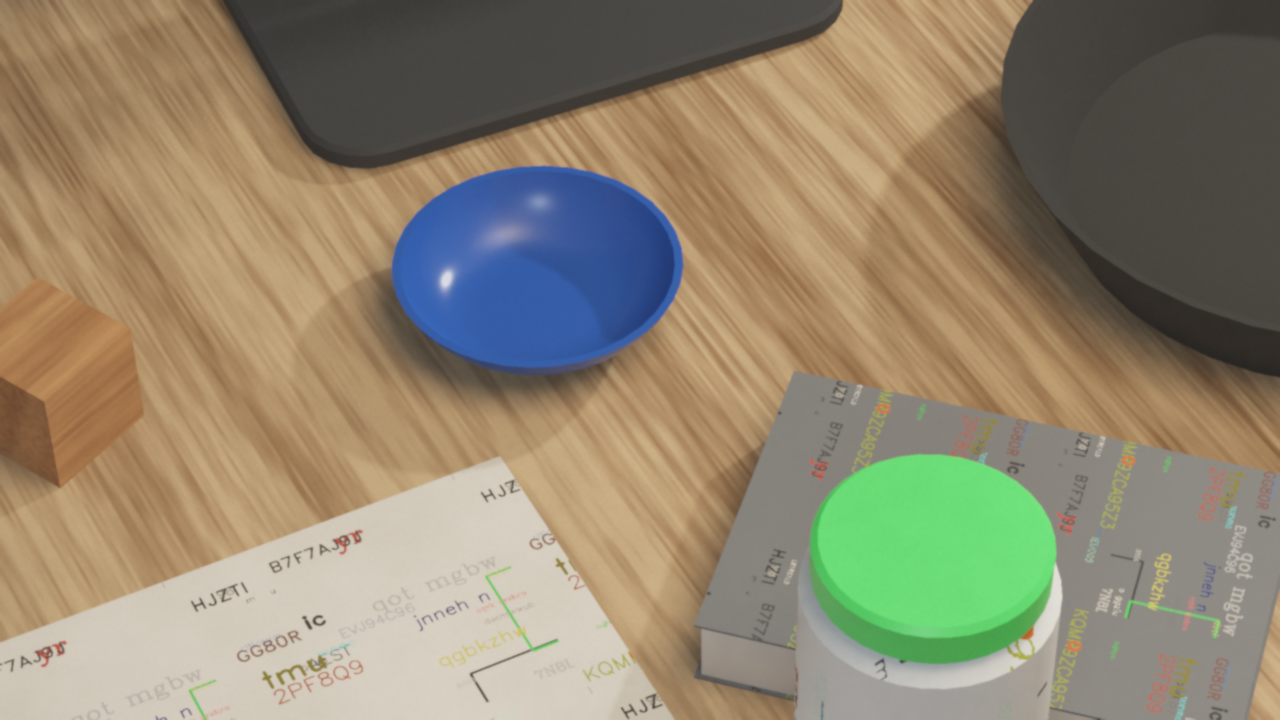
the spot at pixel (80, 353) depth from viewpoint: 119 cm
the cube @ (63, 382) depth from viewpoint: 118 cm
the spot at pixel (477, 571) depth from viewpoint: 117 cm
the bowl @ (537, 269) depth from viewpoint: 127 cm
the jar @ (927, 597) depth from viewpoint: 97 cm
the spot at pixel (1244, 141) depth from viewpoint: 131 cm
